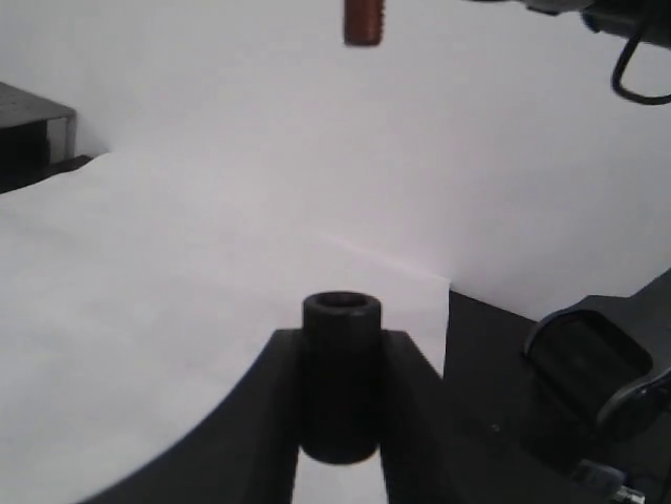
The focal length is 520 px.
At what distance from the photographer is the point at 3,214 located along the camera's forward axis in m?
0.60

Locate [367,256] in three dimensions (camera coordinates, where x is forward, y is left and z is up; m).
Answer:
(0.748, -0.045, -0.039)

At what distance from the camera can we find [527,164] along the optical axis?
0.66 meters

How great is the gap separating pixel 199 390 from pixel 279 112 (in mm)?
389

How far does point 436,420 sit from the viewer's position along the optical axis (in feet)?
0.26

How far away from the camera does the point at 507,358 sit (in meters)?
0.63

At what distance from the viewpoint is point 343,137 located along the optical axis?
700 millimetres

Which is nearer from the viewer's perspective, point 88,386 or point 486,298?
point 88,386

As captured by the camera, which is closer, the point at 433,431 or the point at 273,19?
the point at 433,431

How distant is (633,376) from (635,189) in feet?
1.12

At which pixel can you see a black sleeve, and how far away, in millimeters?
(341,369), 106 millimeters

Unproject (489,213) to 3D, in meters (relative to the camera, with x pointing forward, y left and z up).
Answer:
(0.693, -0.204, 0.021)

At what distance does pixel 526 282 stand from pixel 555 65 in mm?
288

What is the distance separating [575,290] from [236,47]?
22.06 inches

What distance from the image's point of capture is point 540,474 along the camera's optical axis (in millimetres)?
65

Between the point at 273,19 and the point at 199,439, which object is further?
the point at 273,19

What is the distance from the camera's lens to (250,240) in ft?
2.28

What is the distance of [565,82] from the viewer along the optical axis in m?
0.61
